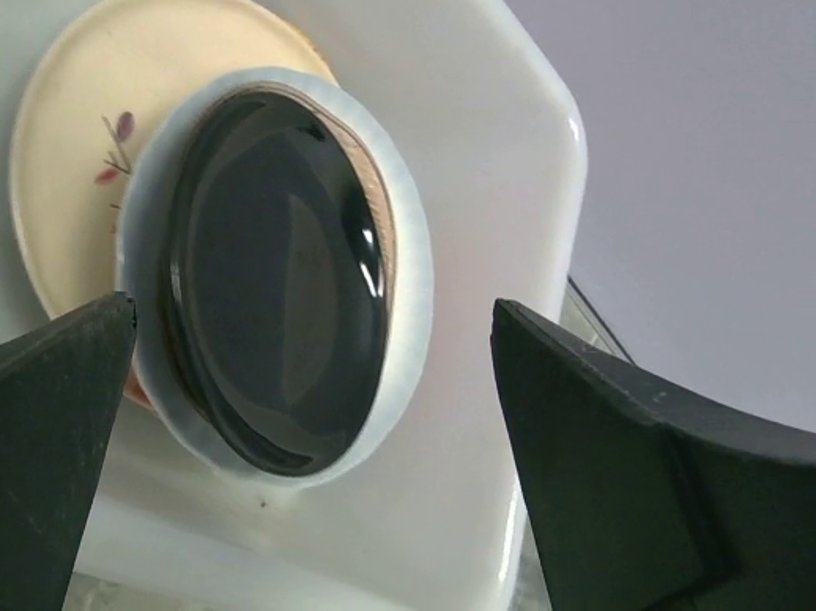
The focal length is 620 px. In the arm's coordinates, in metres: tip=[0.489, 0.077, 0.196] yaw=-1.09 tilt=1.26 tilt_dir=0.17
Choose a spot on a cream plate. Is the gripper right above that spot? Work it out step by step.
Cream plate: pixel (103, 107)
Spot straight below the gripper: (167, 330)
Error right in the image ≈ -0.005 m
Error up in the image ≈ 0.100 m
Image right, in the arm's axes = (cos(yaw), sin(yaw)) = (cos(-1.09), sin(-1.09)) = (0.462, -0.887)
Image up, in the arm's axes = (-sin(yaw), cos(yaw)) = (0.887, 0.462)
Move = error right × image right + error up × image up = -0.005 × (0.462, -0.887) + 0.100 × (0.887, 0.462) = (0.086, 0.051) m
Target = tip + move = (0.489, 0.077) + (0.086, 0.051) = (0.575, 0.128) m
Distance to move = √(0.086² + 0.051²) = 0.100 m
Lined up (within 0.02 m)? 0.100 ≥ 0.02, so no
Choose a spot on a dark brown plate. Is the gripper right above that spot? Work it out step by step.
Dark brown plate: pixel (276, 281)
Spot straight below the gripper: (167, 330)
Error right in the image ≈ 0.051 m
Error up in the image ≈ 0.025 m
Image right, in the arm's axes = (cos(yaw), sin(yaw)) = (cos(-1.09), sin(-1.09)) = (0.462, -0.887)
Image up, in the arm's axes = (-sin(yaw), cos(yaw)) = (0.887, 0.462)
Move = error right × image right + error up × image up = 0.051 × (0.462, -0.887) + 0.025 × (0.887, 0.462) = (0.046, -0.034) m
Target = tip + move = (0.489, 0.077) + (0.046, -0.034) = (0.535, 0.043) m
Distance to move = √(0.046² + (-0.034)²) = 0.057 m
Lined up (within 0.02 m)? 0.057 ≥ 0.02, so no
